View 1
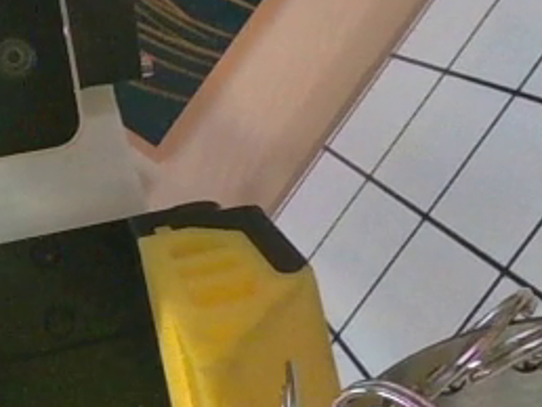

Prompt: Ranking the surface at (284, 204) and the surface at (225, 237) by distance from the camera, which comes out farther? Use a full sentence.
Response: Out of the surface at (284, 204) and the surface at (225, 237), the one further from the camera is the surface at (284, 204).

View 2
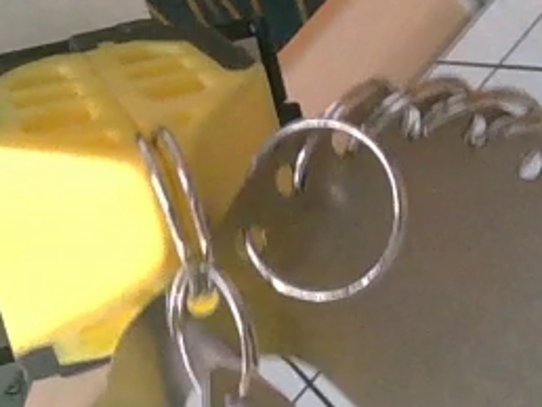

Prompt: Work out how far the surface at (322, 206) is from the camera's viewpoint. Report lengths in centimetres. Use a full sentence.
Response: Judging by eye, the surface at (322, 206) is 12.5 centimeters from the camera.

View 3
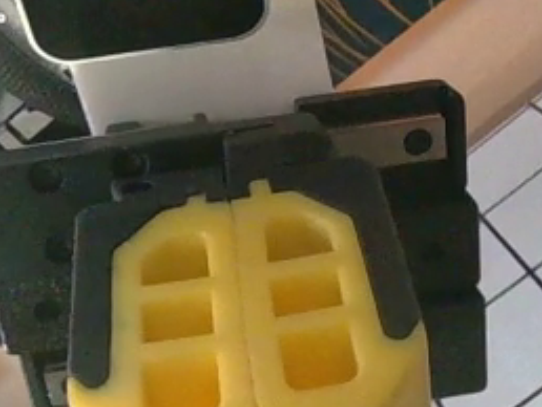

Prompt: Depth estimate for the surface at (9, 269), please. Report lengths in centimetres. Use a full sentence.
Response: Measured from the camera, the surface at (9, 269) is 16.3 centimeters away.

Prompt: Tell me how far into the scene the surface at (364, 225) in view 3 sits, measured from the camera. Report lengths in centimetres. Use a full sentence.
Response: The surface at (364, 225) in view 3 has a depth from the camera of 13.0 centimeters.

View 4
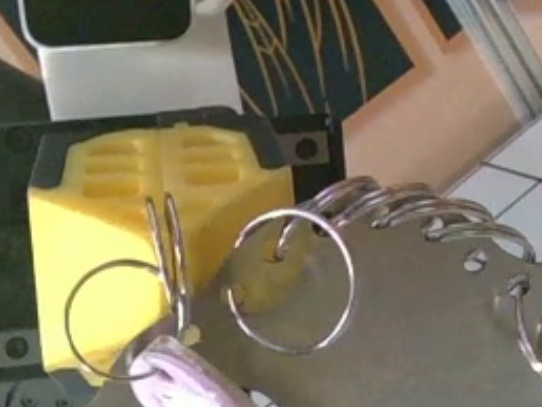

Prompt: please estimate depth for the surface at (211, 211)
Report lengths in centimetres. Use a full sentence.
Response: The estimated depth of the surface at (211, 211) from the camera is 14.3 centimeters.

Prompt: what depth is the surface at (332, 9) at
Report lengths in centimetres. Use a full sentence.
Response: Seen from the camera, the surface at (332, 9) lies at a depth of 83.7 centimeters.

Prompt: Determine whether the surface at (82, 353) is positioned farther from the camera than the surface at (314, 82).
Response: no

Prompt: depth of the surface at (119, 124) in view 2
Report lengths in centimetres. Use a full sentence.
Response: The depth at the surface at (119, 124) in view 2 is 11.9 centimeters.

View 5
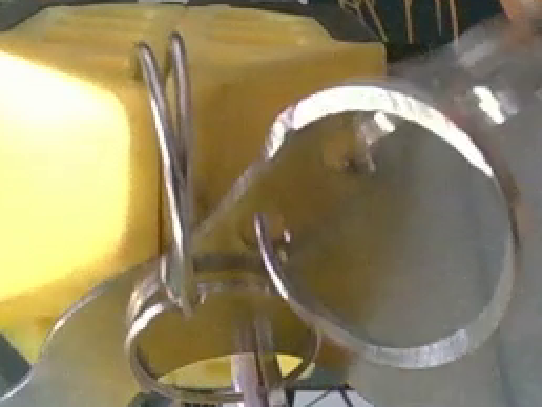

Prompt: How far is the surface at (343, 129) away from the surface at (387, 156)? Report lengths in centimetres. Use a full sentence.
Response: As the crow flies, the surface at (343, 129) to the surface at (387, 156) is 0.7 centimeters.

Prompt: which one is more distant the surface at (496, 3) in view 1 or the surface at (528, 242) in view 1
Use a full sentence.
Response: As for the surface at (496, 3) in view 1 and the surface at (528, 242) in view 1, the farther away is the surface at (496, 3) in view 1.

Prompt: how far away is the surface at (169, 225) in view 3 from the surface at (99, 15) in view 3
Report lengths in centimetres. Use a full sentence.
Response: Between the surface at (99, 15) in view 3 and the surface at (169, 225) in view 3, the distance is 4.1 centimeters.

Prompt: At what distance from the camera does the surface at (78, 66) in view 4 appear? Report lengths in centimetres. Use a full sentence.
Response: The range from the camera to the surface at (78, 66) in view 4 is 21.3 centimeters.

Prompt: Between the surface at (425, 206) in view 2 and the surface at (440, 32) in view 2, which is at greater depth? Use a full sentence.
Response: From the camera's viewpoint, the farther of the surface at (425, 206) in view 2 and the surface at (440, 32) in view 2 is the surface at (440, 32) in view 2.

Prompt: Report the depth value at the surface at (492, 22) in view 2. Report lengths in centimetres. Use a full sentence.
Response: Relative to the camera, the surface at (492, 22) in view 2 sits at a depth of 77.4 centimeters.

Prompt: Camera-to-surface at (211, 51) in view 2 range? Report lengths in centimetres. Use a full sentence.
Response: The depth at the surface at (211, 51) in view 2 is 15.3 centimeters.

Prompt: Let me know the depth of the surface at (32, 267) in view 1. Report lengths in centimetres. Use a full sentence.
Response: The surface at (32, 267) in view 1 sits 17.3 centimeters from the camera.

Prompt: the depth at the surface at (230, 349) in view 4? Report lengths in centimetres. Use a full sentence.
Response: The distance from the camera to the surface at (230, 349) in view 4 is 14.5 centimeters.

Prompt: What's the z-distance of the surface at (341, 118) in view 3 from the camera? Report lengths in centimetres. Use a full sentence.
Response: Along the camera's viewing axis, the surface at (341, 118) in view 3 is 17.2 centimeters out.

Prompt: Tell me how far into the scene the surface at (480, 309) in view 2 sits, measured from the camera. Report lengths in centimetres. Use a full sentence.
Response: The depth at the surface at (480, 309) in view 2 is 12.9 centimeters.

